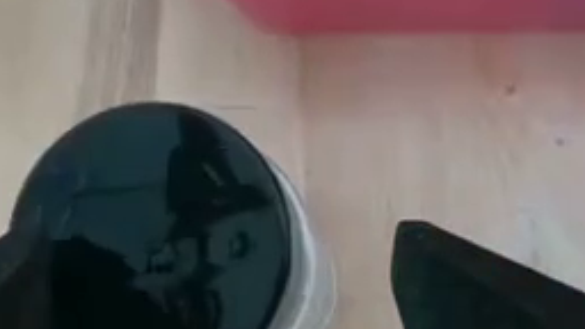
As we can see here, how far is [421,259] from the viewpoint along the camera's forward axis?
0.337 ft

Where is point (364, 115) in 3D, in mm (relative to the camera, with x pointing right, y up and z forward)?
(19, 14, 220)

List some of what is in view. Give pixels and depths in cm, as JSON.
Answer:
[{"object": "black cap", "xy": [156, 259], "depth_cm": 10.6}]

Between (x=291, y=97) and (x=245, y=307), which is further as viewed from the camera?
(x=291, y=97)

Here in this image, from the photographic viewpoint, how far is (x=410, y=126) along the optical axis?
21.8 centimetres

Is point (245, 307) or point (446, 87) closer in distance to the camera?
point (245, 307)

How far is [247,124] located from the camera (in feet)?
0.732

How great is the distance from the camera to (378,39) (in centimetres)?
22.4

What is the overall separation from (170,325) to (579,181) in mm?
140

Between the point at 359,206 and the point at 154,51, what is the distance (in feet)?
0.261

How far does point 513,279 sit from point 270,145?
0.443 feet

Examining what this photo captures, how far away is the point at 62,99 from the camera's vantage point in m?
0.231

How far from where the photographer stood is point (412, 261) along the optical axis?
106 mm

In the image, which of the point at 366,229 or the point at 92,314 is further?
the point at 366,229

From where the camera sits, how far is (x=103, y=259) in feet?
0.348

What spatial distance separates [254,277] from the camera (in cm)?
10.5

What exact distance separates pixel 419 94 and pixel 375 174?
0.026 metres

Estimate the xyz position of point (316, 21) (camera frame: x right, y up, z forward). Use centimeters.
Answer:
(0.6, 4.0, 21.0)
